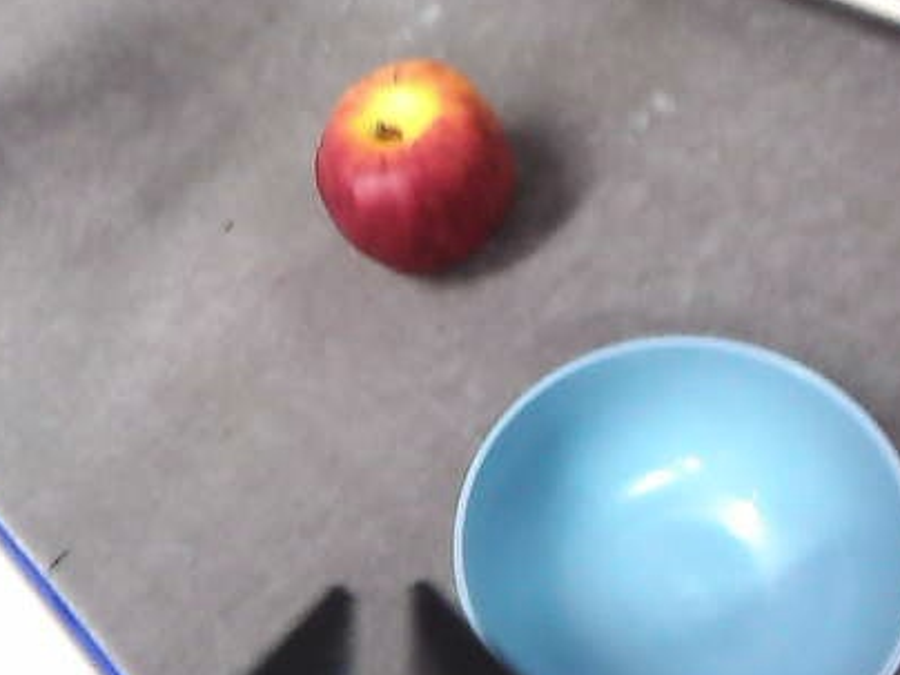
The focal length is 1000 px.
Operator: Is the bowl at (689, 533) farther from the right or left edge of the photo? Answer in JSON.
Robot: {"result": "left"}
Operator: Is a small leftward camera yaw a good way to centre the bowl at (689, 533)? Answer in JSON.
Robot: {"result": "no"}
